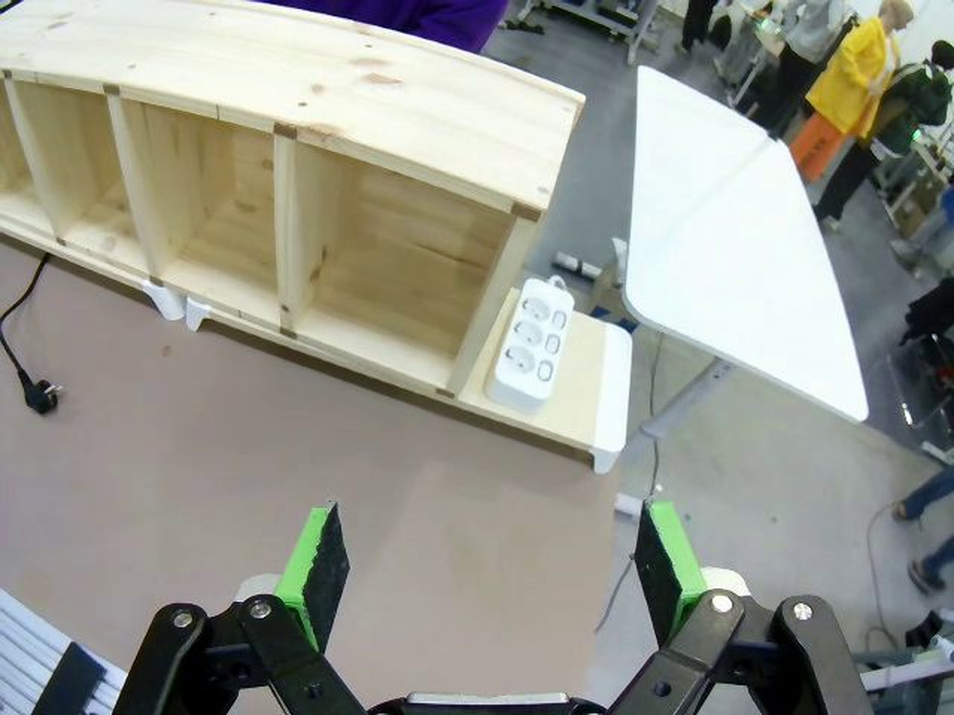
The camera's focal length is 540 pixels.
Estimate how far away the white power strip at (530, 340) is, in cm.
63.9
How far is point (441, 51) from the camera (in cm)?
46.6
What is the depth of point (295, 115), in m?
0.36
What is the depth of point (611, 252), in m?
2.54
